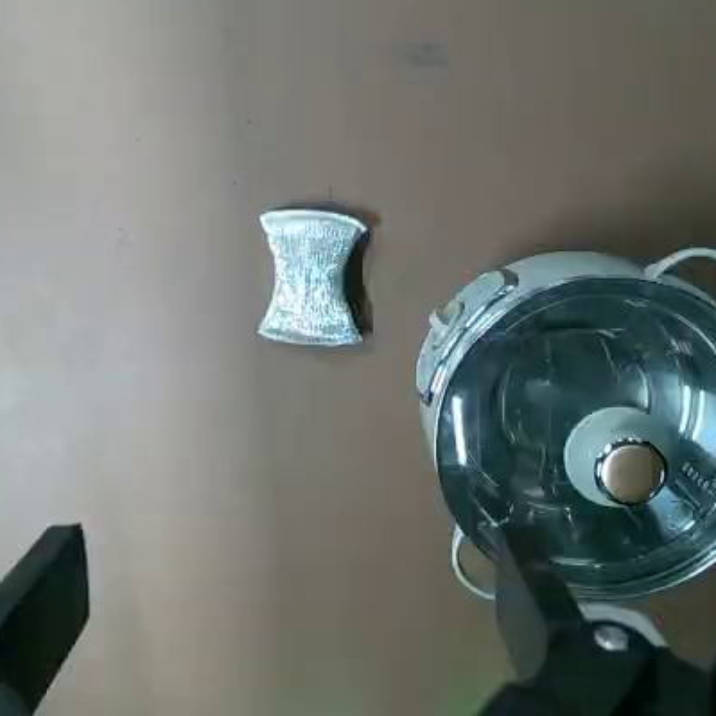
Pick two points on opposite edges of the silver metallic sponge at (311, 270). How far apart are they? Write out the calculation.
Physical size ≈ 11.7 cm
Opposite edges: (308, 343), (314, 210)
Size in the image = sqrt((314 - 308)^2 + (343 - 210)^2) = 133 px
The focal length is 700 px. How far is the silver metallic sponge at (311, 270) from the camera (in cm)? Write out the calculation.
Depth = focal length * physical size / size in the image = 700 * 11.7 / 133 = 61.6 cm
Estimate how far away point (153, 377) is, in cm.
65.1
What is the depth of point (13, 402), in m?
0.666
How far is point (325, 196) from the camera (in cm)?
61.3
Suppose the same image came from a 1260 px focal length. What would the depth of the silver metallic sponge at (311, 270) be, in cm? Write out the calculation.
Depth = focal length * physical size / size in the image = 1260 * 11.7 / 133 = 110.8 cm
